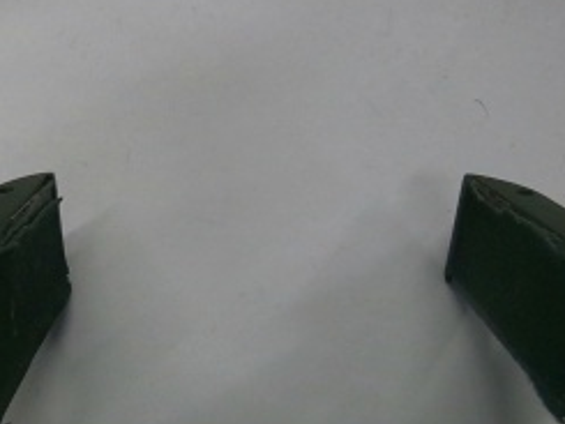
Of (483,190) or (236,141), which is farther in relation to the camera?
(236,141)

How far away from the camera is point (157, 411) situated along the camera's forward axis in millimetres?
92

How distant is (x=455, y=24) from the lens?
5.70 inches

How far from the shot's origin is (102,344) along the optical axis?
96mm

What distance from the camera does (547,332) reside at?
0.260 feet

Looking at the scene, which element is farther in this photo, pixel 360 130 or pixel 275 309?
pixel 360 130

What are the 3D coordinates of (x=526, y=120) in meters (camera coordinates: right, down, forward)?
(0.061, -0.023, 0.133)

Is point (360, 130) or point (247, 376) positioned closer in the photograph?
point (247, 376)

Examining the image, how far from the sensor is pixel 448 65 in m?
0.138

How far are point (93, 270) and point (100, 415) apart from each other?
0.029m

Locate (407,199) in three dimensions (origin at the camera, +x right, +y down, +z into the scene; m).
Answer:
(0.028, -0.003, 0.119)

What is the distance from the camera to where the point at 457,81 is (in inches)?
5.34

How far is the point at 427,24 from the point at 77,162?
102 millimetres

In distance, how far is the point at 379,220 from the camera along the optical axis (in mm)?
115

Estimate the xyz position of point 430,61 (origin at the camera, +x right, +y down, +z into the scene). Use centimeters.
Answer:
(3.9, -4.0, 13.8)

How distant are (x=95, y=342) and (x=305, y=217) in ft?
0.169

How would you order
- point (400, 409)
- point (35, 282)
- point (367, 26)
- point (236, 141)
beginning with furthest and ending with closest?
point (367, 26) → point (236, 141) → point (400, 409) → point (35, 282)

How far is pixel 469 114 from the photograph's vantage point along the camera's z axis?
132mm

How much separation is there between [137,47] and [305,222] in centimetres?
6.5

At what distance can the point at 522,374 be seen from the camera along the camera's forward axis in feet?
0.342

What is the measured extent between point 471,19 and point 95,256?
0.120 meters

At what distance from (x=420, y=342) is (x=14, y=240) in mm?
79

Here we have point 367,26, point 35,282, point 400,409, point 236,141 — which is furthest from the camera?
point 367,26
